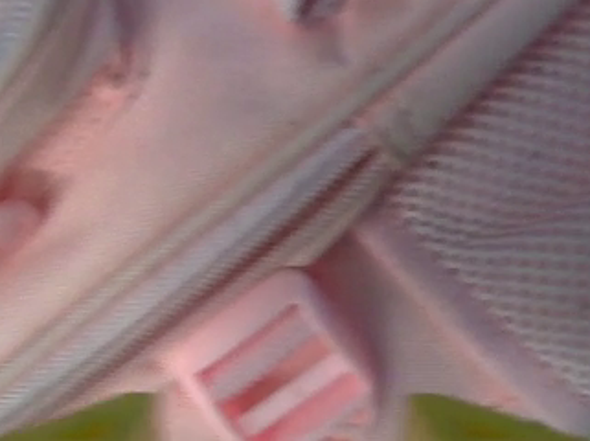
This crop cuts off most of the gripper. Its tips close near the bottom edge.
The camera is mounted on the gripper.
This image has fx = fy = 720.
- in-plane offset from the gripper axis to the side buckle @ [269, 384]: left 2 millimeters, down 33 millimeters
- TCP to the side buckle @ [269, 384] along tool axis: 43 millimeters
